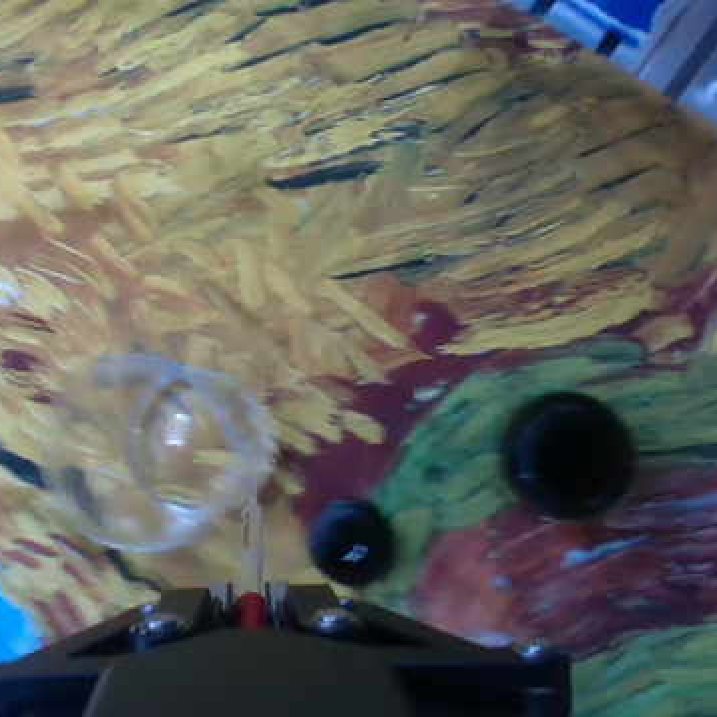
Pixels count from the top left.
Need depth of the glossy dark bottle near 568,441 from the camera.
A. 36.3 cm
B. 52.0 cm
A
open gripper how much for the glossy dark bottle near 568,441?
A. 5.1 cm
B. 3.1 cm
A
